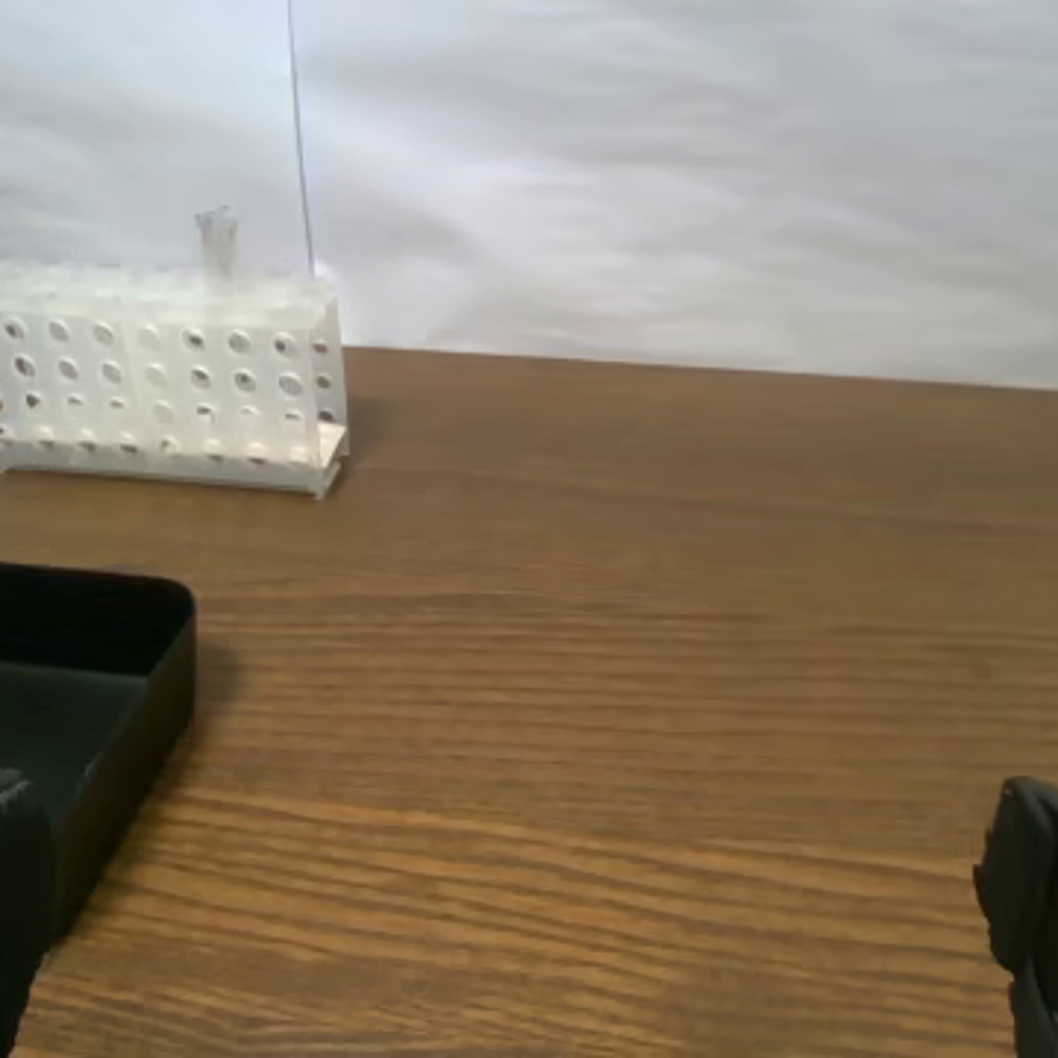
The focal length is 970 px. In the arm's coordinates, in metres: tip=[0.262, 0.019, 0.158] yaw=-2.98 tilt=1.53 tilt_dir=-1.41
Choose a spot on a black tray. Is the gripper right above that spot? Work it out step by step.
Black tray: at (22, 674)
Where the gripper would land: below the picture
Gap right in the picture ≈ -0.188 m
Gap up in the picture ≈ 0.210 m
Picture right, in the arm's axes = (cos(yaw), sin(yaw)) = (cos(-2.98), sin(-2.98)) = (-0.987, -0.161)
Picture up, in the arm's axes = (-sin(yaw), cos(yaw)) = (0.161, -0.987)
Move = gap right × picture right + gap up × picture up = -0.188 × (-0.987, -0.161) + 0.210 × (0.161, -0.987) = (0.219, -0.177) m
Target = tip + move = (0.262, 0.019) + (0.219, -0.177) = (0.481, -0.158) m
Distance to move = √(0.219² + (-0.177)²) = 0.282 m
Lined up (within 0.02 m)? 0.282 ≥ 0.02, so no
